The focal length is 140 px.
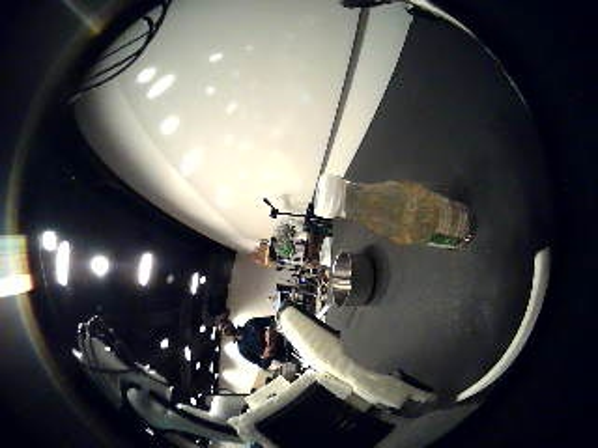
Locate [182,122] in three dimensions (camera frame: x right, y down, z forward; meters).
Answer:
(-0.667, -0.573, 0.568)

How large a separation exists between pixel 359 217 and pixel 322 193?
4.1 cm

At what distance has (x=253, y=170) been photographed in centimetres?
96.5

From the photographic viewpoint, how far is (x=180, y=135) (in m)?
0.66

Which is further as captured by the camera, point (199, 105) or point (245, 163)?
point (245, 163)

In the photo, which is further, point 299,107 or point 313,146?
point 313,146

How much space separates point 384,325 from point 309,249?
1.38 m

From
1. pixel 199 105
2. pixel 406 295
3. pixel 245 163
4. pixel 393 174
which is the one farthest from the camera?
pixel 245 163

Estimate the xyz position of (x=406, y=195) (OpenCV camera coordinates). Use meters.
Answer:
(0.097, -0.023, 0.107)

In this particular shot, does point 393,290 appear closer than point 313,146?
Yes

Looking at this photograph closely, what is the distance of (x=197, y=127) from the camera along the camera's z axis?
621mm

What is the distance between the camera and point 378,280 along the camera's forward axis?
330 mm

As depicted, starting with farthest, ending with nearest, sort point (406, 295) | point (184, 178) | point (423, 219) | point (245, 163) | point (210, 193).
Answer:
point (210, 193) > point (184, 178) > point (245, 163) > point (406, 295) > point (423, 219)

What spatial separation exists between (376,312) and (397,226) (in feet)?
1.01

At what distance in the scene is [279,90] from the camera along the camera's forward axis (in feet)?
1.44

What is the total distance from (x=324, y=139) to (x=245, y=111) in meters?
0.40

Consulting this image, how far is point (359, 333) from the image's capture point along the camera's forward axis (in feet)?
1.07

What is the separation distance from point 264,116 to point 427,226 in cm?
72.6

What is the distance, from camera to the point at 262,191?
122.2cm

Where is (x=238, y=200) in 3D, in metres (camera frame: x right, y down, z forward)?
(-0.632, -0.216, 1.461)

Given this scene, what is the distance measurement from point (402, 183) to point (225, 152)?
983 millimetres

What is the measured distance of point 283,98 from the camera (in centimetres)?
46.9

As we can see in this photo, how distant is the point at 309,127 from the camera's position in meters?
0.60
